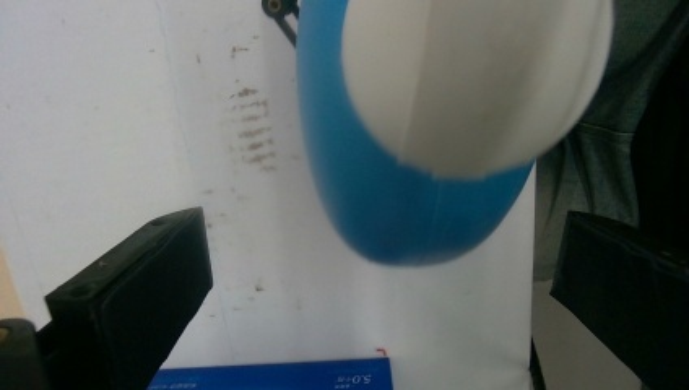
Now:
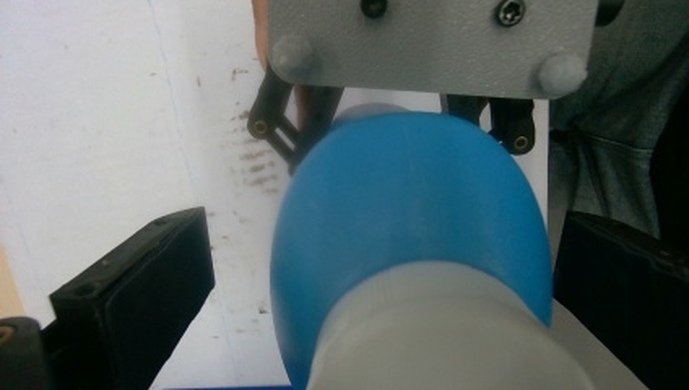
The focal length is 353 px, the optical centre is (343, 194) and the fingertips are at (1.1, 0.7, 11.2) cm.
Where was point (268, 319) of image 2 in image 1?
[265, 297]
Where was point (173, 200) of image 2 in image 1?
[170, 177]
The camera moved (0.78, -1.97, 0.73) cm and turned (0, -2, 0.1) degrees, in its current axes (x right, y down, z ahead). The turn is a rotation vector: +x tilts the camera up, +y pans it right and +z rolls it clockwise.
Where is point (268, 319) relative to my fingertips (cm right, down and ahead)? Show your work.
Same point in image 1: (265, 297)
Lens distortion: small
With the camera's turn undone = (265, 297) rotated by (0, 2, -0.1) degrees = (278, 296)
Parallax in y = 296 − 319 = -23 px
Pixels from centre = 296 − 194 = 102 px
Depth = (focal length × move down − pixels from centre × move ahead) ÷ parallax = (353 × (-1.97) − 102 × 0.73) ÷ (-23) = (-695.41 − 74.46) ÷ (-23) = -769.87 ÷ (-23) = 33.5 cm
Right of the camera = (x − centre x) × depth ÷ focal length = (268 − 343) × 33.5 ÷ 353 = -7.1 cm
Down from the camera = (y − centre y) × depth ÷ focal length = (319 − 194) × 33.5 ÷ 353 = 11.9 cm
From the fingertips = (right, down, depth) − fingertips = (-7.1, 11.9, 33.5) − (1.1, 0.7, 11.2) = (-8.2, 11.2, 22.3) cm
Would closing now pinch that exact spot? no
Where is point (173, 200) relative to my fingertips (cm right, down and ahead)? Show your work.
Same point in image 1: (170, 177)
Lens distortion: small
With the camera's turn undone = (170, 177) rotated by (0, 2, -0.1) degrees = (185, 178)
Parallax in y = 178 − 200 = -22 px
Pixels from centre = 178 − 194 = -16 px
Depth = (focal length × move down − pixels from centre × move ahead) ÷ parallax = (353 × (-1.97) − (-16) × 0.73) ÷ (-22) = (-695.41 − (-11.68)) ÷ (-22) = -683.73 ÷ (-22) = 31.1 cm
Right of the camera = (x − centre x) × depth ÷ focal length = (173 − 343) × 31.1 ÷ 353 = -15.0 cm
Down from the camera = (y − centre y) × depth ÷ focal length = (200 − 194) × 31.1 ÷ 353 = 0.5 cm
From the fingertips = (right, down, depth) − fingertips = (-15.0, 0.5, 31.1) − (1.1, 0.7, 11.2) = (-16.1, -0.2, 19.9) cm
Would closing now pinch that exact spot? no
